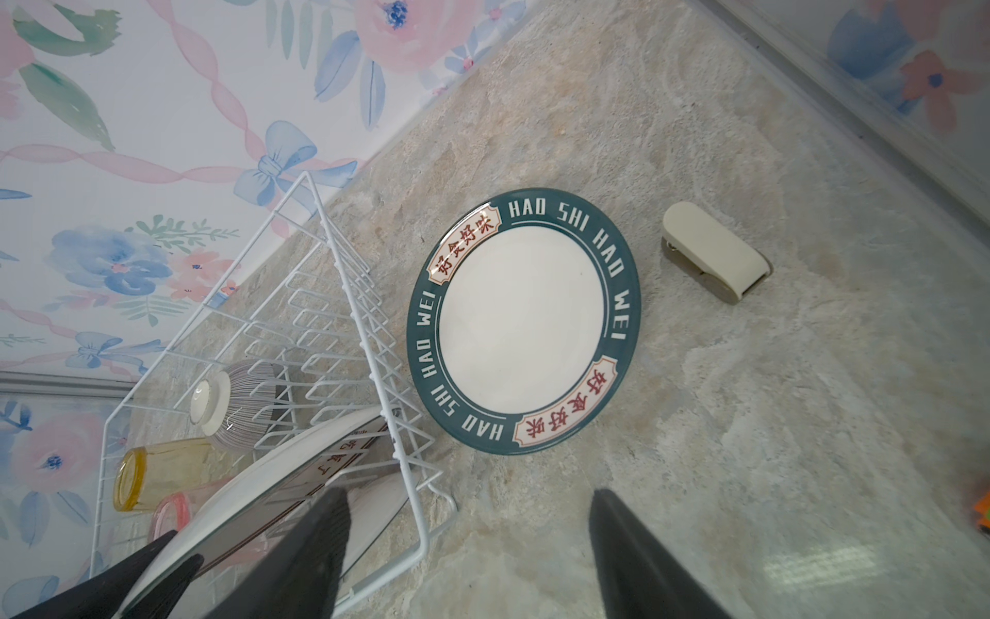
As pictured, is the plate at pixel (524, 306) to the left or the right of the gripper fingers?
right

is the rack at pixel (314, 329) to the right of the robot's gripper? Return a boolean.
false

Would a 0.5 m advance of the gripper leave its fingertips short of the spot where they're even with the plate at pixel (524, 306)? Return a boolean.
false

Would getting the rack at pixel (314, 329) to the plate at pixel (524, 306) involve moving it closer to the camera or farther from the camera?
closer

